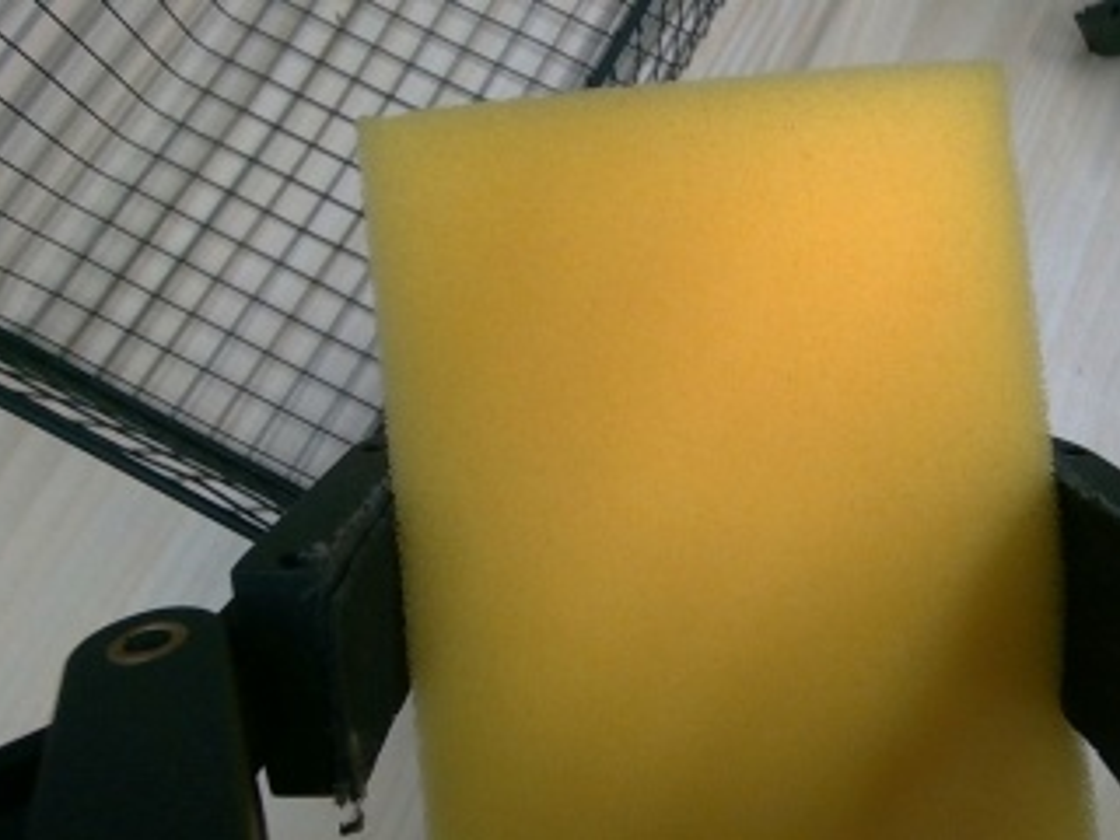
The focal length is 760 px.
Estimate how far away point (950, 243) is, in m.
0.07
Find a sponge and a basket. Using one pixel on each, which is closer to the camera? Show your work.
Sponge: at (715, 460), depth ≈ 7.2 cm
Basket: at (166, 211), depth ≈ 23.3 cm
Comparison: 7.2 < 23.3
Answer: sponge
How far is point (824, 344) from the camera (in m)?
0.07
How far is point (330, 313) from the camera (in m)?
0.23
